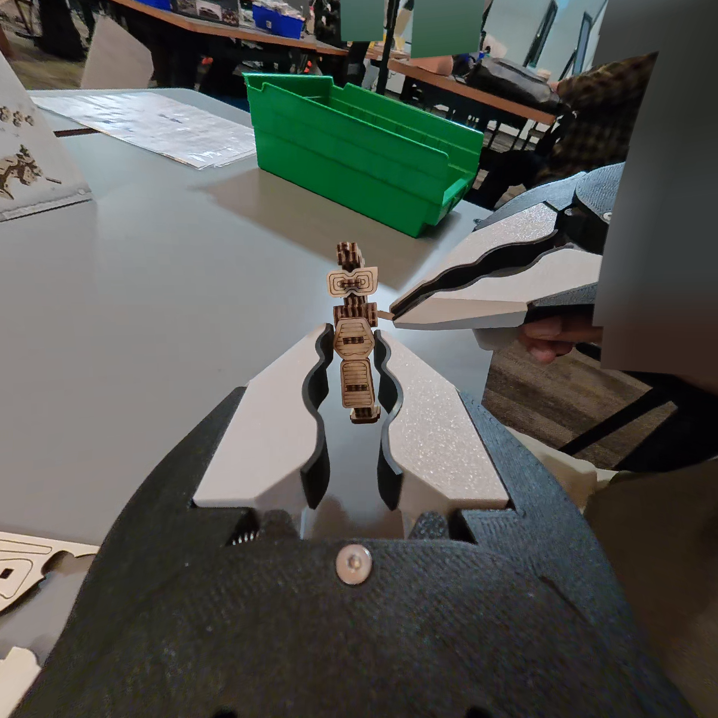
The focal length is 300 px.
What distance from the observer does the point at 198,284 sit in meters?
0.259

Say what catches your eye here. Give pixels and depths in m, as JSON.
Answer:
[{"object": "grey table", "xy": [155, 291], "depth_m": 0.243}, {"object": "wooden model", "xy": [353, 330], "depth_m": 0.135}]

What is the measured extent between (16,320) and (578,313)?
331 mm

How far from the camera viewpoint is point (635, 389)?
150.3 cm

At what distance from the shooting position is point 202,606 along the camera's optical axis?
0.045 metres

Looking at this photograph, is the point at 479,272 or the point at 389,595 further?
the point at 479,272

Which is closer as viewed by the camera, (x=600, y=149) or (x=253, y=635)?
(x=253, y=635)

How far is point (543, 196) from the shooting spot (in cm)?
16.9

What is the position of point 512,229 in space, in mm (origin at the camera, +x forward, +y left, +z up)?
(163, -83, 70)

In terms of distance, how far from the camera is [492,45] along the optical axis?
188.6 centimetres

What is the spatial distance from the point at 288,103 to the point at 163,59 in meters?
2.498

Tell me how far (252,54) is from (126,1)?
26.19 inches

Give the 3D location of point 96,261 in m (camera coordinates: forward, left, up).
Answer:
(0.251, 0.219, 0.081)

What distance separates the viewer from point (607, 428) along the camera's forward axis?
2.242 feet

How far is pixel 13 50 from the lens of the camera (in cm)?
279.3

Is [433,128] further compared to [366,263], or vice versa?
[433,128]

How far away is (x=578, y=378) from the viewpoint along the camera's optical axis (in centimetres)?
145.9

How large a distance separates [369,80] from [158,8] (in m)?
2.832
